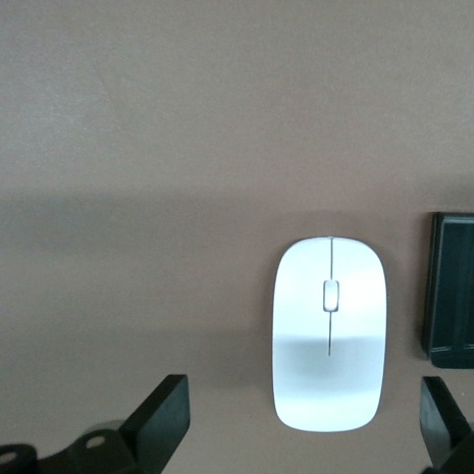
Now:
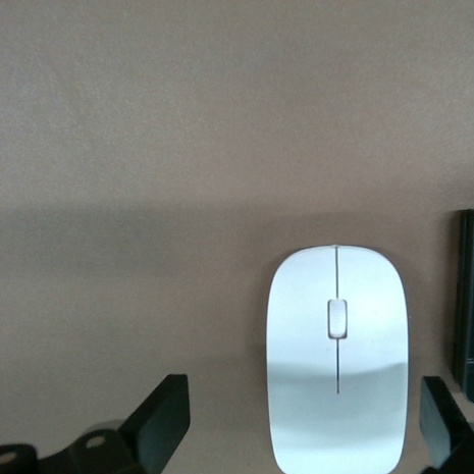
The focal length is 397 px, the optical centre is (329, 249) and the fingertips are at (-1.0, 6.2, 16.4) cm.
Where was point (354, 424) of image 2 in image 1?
[341, 382]
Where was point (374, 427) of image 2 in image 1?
[358, 385]
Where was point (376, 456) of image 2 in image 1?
[358, 409]
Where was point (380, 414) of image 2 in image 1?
[363, 374]
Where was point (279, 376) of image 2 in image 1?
[282, 340]
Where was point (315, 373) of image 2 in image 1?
[311, 339]
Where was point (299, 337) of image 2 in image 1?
[299, 310]
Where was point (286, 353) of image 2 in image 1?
[288, 322]
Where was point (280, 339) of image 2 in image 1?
[284, 311]
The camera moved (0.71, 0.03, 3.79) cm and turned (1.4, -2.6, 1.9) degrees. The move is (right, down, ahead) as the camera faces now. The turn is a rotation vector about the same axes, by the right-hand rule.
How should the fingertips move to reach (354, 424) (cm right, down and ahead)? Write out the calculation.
In image 1: (341, 382)
Lens distortion: small
Corrected for the turn = (341, 382) rotated by (-1.4, 2.6, -1.9) degrees = (364, 392)
Disparity in y = 392 - 424 = -32 px
Pixels from centre = 392 - 249 = 143 px
Depth = (focal length × move down - pixels from centre × move ahead) / disparity = (397 × 0.03 - 143 × 3.79) / (-32) = (11.91 - 541.97) / (-32) = -530.06 / (-32) = 16.6 cm
Right of the camera = (x - centre x) × depth / focal length = (354 - 329) × 16.6 / 397 = 1.0 cm
Down from the camera = (y - centre y) × depth / focal length = (424 - 249) × 16.6 / 397 = 7.3 cm
Offset = (right, down, depth) - fingertips = (1.0, 7.3, 16.6) - (-1.0, 6.2, 16.4) = (2.0, 1.1, 0.2) cm
Would the fingertips close on that exact spot? maybe
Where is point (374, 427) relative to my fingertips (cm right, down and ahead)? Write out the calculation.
In image 1: (358, 385)
Lens distortion: small
Corrected for the turn = (358, 385) rotated by (-1.4, 2.6, -1.9) degrees = (381, 395)
Disparity in y = 395 - 427 = -32 px
Pixels from centre = 395 - 249 = 146 px
Depth = (focal length × move down - pixels from centre × move ahead) / disparity = (397 × 0.03 - 146 × 3.79) / (-32) = (11.91 - 553.34) / (-32) = -541.43 / (-32) = 16.9 cm
Right of the camera = (x - centre x) × depth / focal length = (374 - 329) × 16.9 / 397 = 1.9 cm
Down from the camera = (y - centre y) × depth / focal length = (427 - 249) × 16.9 / 397 = 7.6 cm
Offset = (right, down, depth) - fingertips = (1.9, 7.6, 16.9) - (-1.0, 6.2, 16.4) = (2.9, 1.4, 0.5) cm
Would the fingertips close on that exact spot? maybe
